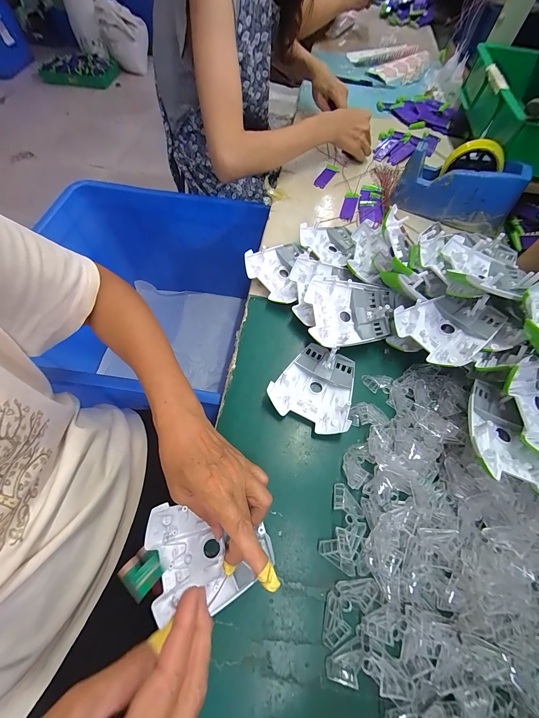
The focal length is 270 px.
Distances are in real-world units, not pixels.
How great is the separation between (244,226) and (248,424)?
1.590 feet

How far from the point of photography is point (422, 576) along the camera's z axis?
0.844 feet

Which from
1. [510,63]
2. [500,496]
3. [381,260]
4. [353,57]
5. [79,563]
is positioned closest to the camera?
[500,496]

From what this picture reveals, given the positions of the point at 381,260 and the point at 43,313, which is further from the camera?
the point at 381,260

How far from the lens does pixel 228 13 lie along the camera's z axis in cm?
42.1

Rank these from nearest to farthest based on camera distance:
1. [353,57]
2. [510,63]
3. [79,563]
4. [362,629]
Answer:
[362,629] → [79,563] → [510,63] → [353,57]

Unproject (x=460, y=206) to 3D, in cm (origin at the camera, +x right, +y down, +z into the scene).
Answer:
(34.4, -27.5, 48.8)

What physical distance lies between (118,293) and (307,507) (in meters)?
0.337

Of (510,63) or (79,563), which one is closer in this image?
(79,563)

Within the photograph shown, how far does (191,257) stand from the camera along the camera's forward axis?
780 mm

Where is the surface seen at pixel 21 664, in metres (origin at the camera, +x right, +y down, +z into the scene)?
(-0.244, 0.300, 0.267)

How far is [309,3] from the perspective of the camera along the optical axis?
631 mm

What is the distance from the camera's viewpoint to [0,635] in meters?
0.253

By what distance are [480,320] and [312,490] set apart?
29.6 cm

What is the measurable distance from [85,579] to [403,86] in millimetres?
1330

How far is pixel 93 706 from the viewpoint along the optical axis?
14.5cm

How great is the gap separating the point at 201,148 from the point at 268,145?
0.214 m

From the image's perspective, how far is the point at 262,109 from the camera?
61.4cm

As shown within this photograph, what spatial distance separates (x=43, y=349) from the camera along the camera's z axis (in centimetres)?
29.9

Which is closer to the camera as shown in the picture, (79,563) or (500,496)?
(500,496)

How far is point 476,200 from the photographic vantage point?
47.3 centimetres

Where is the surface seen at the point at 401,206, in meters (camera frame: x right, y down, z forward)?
(0.260, -0.301, 0.537)

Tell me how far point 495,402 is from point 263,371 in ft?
0.892
